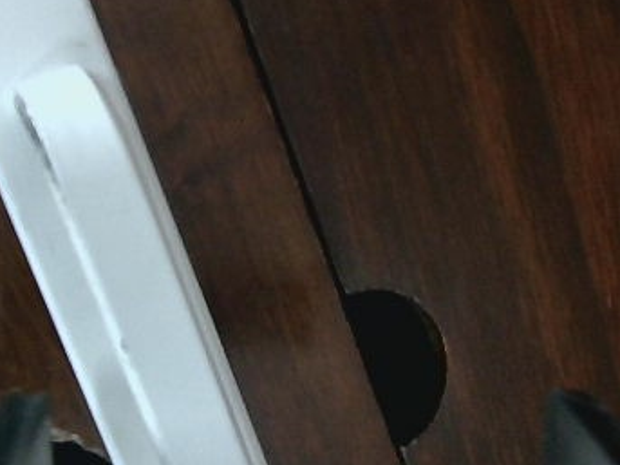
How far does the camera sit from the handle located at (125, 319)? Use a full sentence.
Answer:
As far as I can tell, the handle located at (125, 319) is 0.140m from the camera.
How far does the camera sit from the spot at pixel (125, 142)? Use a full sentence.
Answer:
As far as I can tell, the spot at pixel (125, 142) is 0.138m from the camera.
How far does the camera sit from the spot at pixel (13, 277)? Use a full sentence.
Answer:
As far as I can tell, the spot at pixel (13, 277) is 0.165m from the camera.
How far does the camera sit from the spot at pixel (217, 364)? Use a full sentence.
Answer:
As far as I can tell, the spot at pixel (217, 364) is 0.152m from the camera.
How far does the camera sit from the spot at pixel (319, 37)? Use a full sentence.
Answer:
As far as I can tell, the spot at pixel (319, 37) is 0.183m from the camera.
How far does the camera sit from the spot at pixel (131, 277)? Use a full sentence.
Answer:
As far as I can tell, the spot at pixel (131, 277) is 0.139m from the camera.
